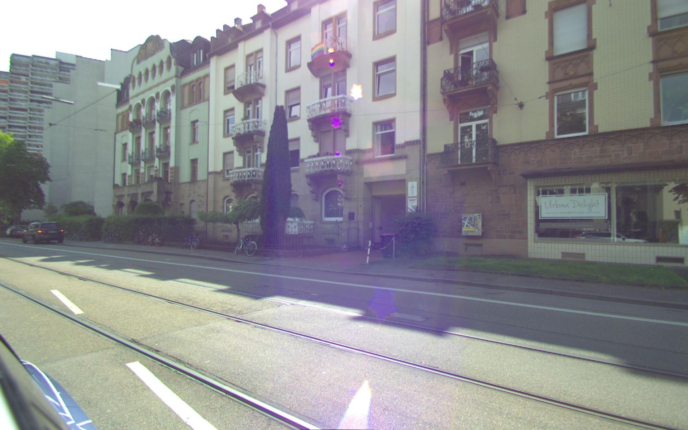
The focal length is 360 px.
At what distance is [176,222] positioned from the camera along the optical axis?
2815 centimetres

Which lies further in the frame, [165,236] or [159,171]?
[159,171]

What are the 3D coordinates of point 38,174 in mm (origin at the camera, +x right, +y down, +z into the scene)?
(-39356, -5060, 46945)

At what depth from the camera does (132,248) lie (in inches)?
907

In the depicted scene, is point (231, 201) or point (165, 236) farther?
point (231, 201)

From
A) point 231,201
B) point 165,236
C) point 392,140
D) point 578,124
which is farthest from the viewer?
point 231,201

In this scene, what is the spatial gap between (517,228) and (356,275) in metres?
8.59

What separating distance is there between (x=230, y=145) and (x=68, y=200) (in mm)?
43154

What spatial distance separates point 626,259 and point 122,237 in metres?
30.5

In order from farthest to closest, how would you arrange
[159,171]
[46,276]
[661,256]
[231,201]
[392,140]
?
[159,171]
[231,201]
[392,140]
[661,256]
[46,276]

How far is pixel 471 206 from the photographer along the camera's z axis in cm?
1733

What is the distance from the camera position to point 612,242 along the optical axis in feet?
45.6

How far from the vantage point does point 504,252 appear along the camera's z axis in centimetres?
1625

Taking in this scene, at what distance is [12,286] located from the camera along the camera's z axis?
8.60 meters

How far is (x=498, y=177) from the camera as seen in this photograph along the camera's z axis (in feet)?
54.3

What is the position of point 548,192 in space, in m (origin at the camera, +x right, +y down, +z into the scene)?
(10.44, -1.03, 17.79)

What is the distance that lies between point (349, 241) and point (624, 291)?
45.7ft

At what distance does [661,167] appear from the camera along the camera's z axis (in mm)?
12900

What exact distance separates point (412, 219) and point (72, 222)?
32926 millimetres

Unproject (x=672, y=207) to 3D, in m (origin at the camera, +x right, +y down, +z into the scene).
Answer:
(15.88, -0.29, 17.00)

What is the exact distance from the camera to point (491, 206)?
1673 cm

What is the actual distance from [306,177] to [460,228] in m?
9.70

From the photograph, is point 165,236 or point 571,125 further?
point 165,236
